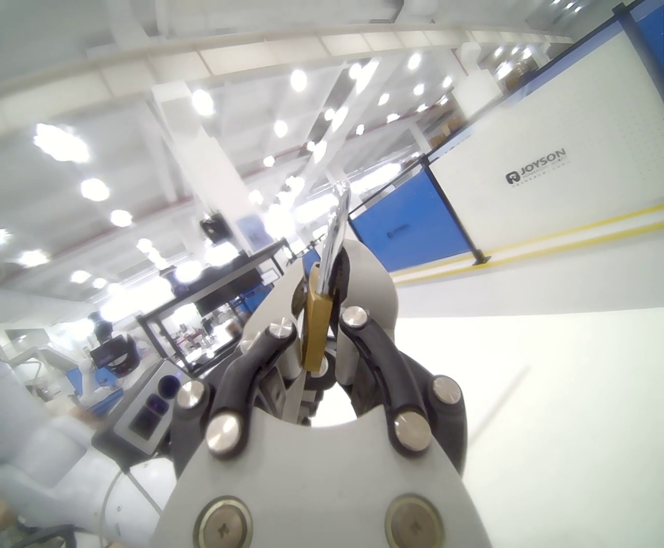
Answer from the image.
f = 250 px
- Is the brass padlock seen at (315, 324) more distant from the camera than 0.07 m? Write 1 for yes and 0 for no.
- 1
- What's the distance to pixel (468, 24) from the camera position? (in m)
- I'd estimate 3.886 m.
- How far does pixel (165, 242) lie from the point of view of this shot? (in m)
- 4.878 m from the camera.
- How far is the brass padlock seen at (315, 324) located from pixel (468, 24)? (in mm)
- Around 6124 mm.
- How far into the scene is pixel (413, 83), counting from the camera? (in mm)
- I'd say 4433 mm.
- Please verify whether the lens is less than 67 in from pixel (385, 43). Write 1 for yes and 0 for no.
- 0
